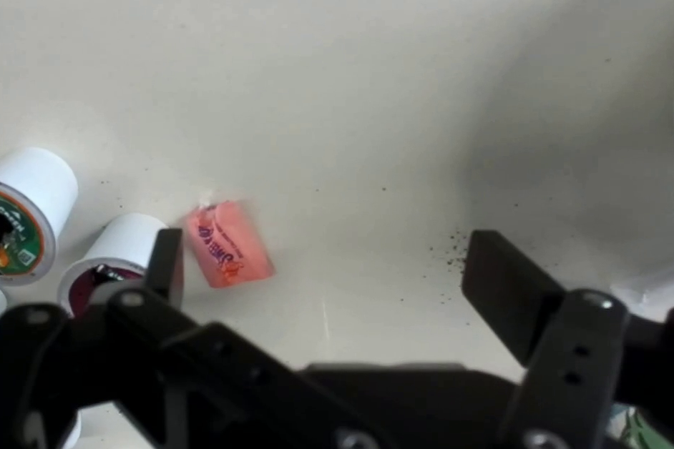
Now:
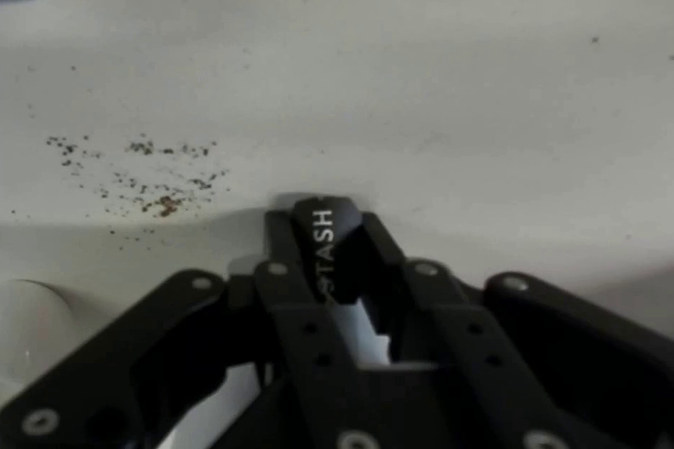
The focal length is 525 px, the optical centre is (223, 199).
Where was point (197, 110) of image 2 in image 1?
hidden
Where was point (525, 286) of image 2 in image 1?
on the gripper
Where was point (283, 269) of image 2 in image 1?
on the gripper
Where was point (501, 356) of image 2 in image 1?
on the gripper
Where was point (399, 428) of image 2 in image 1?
on the gripper
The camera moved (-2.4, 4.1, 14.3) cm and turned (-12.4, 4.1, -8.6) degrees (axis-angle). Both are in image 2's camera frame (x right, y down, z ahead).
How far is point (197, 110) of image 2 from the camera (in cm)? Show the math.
In image 1: hidden, so can't triangulate
Estimated depth: about 15.0 cm
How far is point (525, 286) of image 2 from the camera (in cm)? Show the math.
In image 1: it moves with the camera, so can't triangulate
Estimated depth: about 11.7 cm
